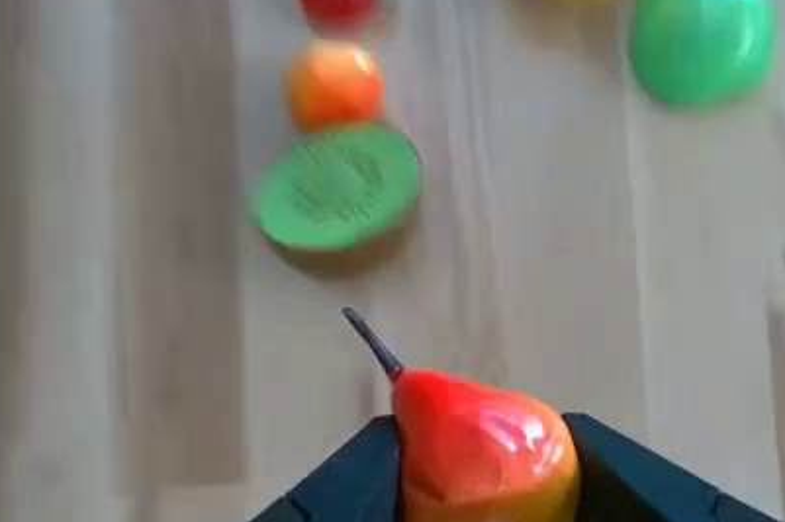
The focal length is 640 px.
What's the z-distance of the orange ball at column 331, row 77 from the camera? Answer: 19 centimetres
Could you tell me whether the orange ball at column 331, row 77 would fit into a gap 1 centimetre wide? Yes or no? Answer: no
